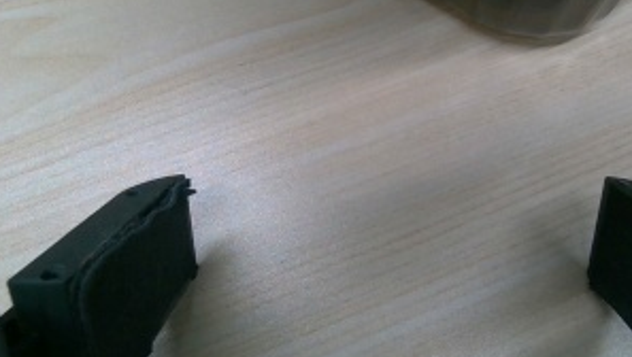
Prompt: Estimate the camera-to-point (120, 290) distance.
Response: 7.0 cm

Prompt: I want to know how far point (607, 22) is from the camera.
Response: 13.2 cm

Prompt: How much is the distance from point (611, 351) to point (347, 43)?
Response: 10.1 cm

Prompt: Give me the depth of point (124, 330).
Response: 7.0 cm

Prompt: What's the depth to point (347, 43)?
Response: 13.3 cm

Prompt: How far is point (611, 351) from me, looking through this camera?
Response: 9.2 cm

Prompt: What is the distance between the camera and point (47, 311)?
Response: 6.1 cm

